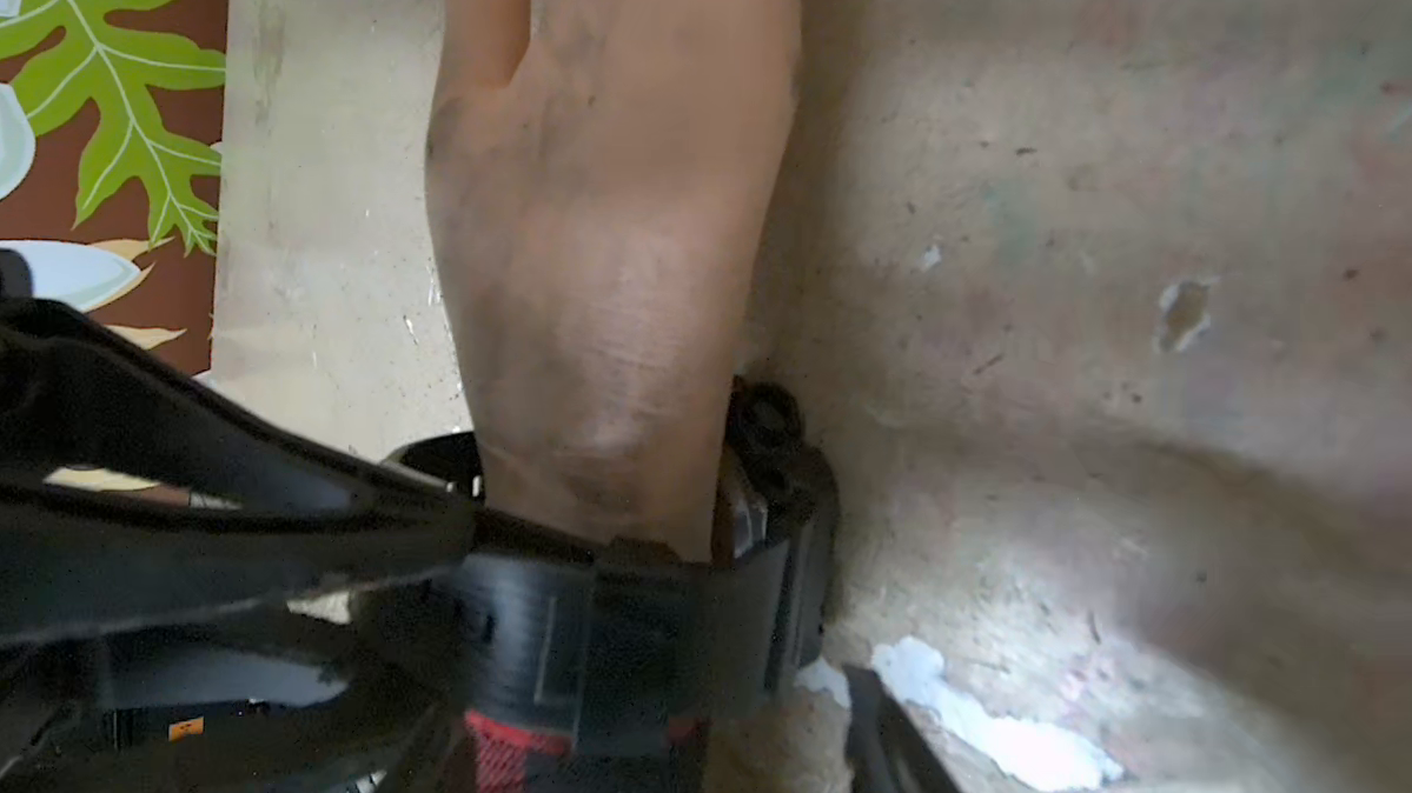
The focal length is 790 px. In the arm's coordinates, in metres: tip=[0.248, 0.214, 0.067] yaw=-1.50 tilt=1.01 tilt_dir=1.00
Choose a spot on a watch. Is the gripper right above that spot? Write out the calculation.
Watch: pixel (779, 553)
Going straight down, the gripper lands at: (944, 637)
Offset right in the picture ≈ -0.010 m
Offset up in the picture ≈ 0.015 m
Picture right, in the arm's axes = (cos(yaw), sin(yaw)) = (cos(-1.50), sin(-1.50)) = (0.071, -0.997)
Picture up, in the arm's axes = (-sin(yaw), cos(yaw)) = (0.997, 0.071)
Move = offset right × picture right + offset up × picture up = -0.010 × (0.071, -0.997) + 0.015 × (0.997, 0.071) = (0.014, 0.011) m
Goal = tip + move = (0.248, 0.214) + (0.014, 0.011) = (0.262, 0.225) m
Length of the move = √(0.014² + 0.011²) = 0.018 m
Lined up (within 0.02 m)? 0.018 < 0.02, so yes
